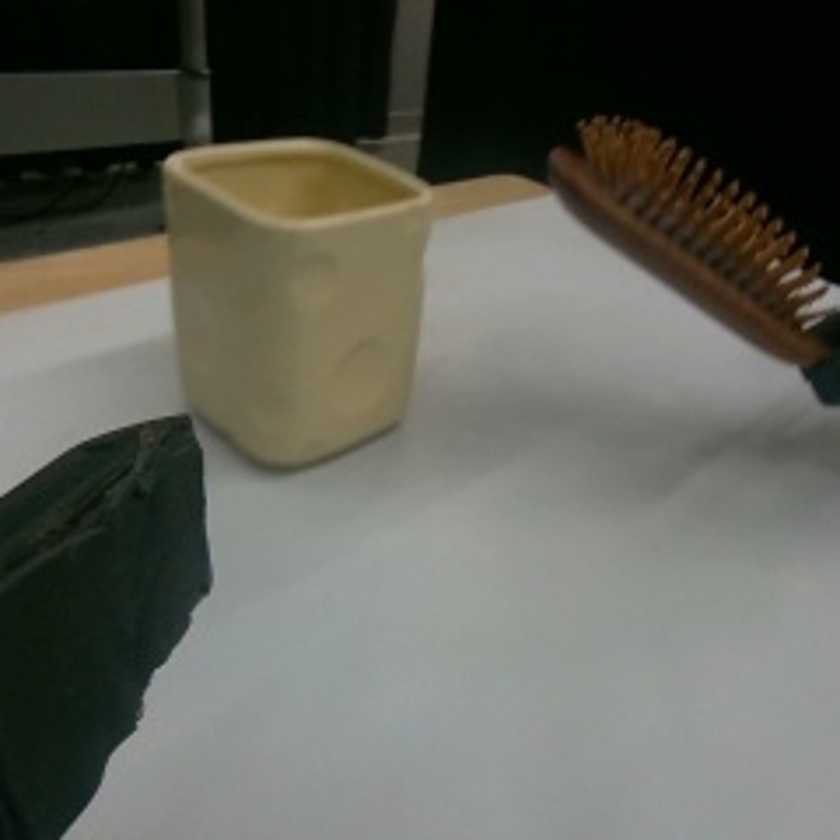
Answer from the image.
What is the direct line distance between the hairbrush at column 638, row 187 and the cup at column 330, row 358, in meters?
Close to 0.14 m.
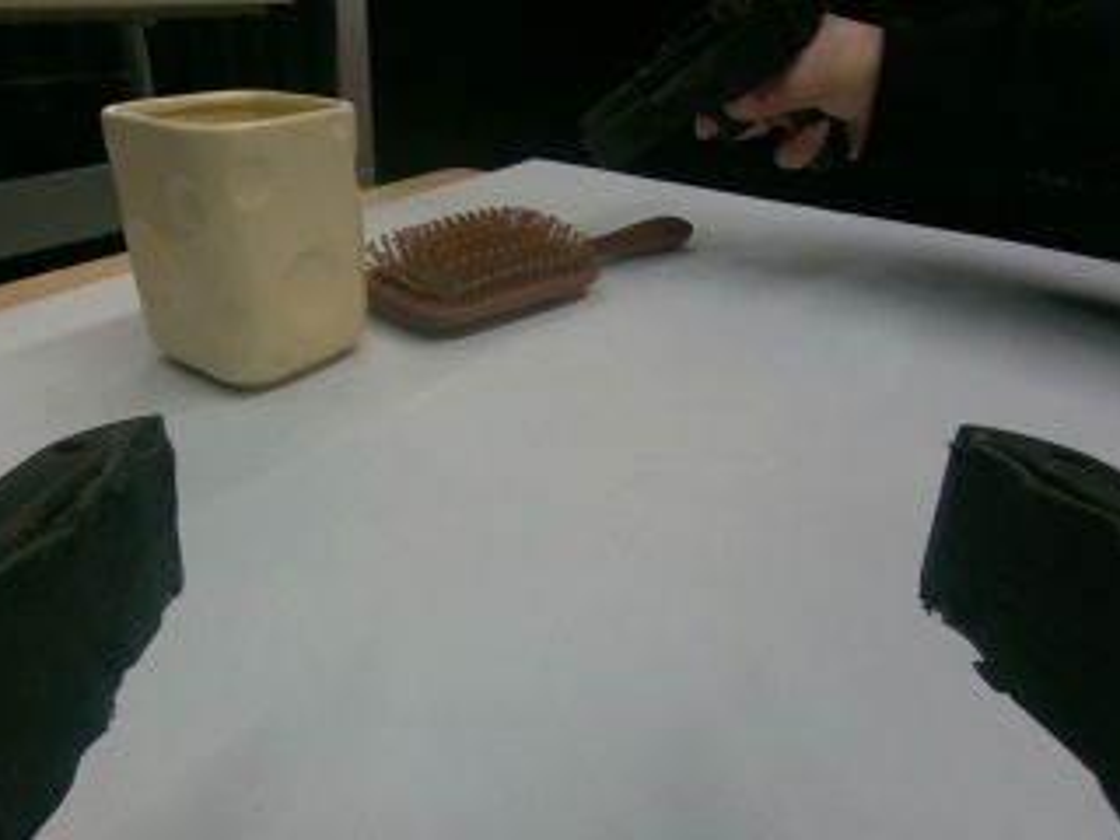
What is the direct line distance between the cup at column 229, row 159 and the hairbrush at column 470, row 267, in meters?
Close to 0.14 m.
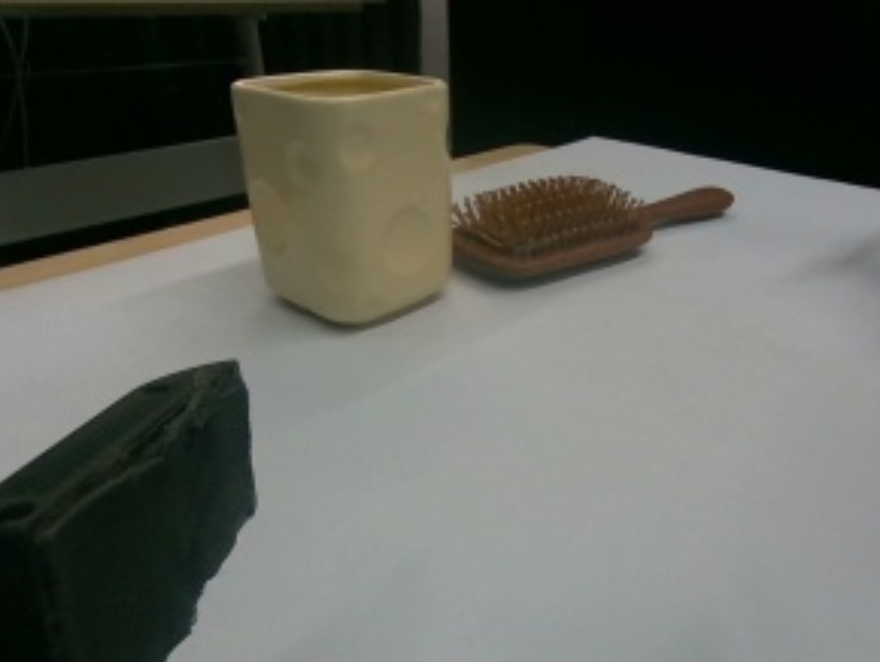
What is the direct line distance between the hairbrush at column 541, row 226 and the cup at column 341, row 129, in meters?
Close to 0.14 m.
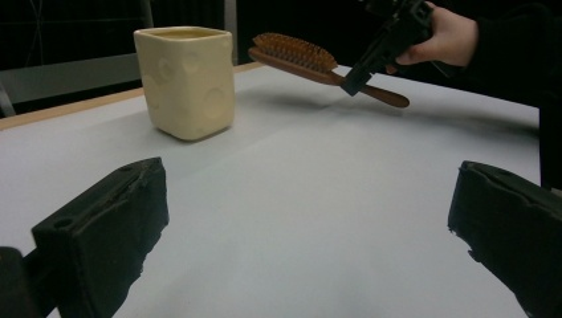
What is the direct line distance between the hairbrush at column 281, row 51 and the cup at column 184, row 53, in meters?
Close to 0.17 m.
